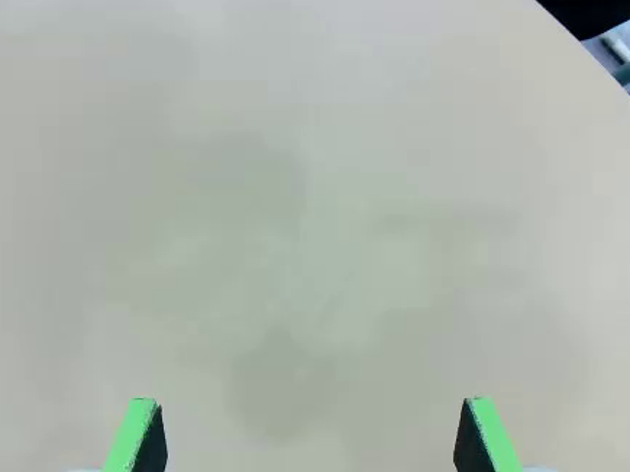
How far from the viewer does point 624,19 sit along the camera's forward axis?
2.754 ft

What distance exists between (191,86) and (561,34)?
0.892 feet

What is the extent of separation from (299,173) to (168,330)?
0.11 meters

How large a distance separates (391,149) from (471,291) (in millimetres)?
92

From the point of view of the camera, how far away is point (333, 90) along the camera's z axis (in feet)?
0.96

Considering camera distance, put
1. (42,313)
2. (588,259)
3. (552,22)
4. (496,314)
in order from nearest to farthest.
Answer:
(42,313)
(496,314)
(588,259)
(552,22)

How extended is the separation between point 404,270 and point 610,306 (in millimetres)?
153

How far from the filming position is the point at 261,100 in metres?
0.28

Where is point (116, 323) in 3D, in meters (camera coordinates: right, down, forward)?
(-0.098, 0.042, 0.244)

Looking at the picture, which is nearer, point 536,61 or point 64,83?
point 64,83

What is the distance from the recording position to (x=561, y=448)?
0.926 ft

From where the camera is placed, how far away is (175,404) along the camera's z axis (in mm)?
243

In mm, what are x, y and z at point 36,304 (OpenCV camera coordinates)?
(-140, 33, 237)

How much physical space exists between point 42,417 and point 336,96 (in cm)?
23.5

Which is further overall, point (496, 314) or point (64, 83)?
point (496, 314)

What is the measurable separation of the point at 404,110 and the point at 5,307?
0.807ft

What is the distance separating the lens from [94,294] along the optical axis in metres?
0.24

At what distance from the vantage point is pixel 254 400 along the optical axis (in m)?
0.25

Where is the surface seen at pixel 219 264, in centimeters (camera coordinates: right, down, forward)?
(-4.8, 1.4, 26.1)

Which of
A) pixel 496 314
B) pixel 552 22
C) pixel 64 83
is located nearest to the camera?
pixel 64 83

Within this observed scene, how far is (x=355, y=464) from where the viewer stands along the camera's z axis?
0.838ft

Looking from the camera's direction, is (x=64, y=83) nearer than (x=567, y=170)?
Yes

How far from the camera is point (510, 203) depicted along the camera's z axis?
30.5 cm
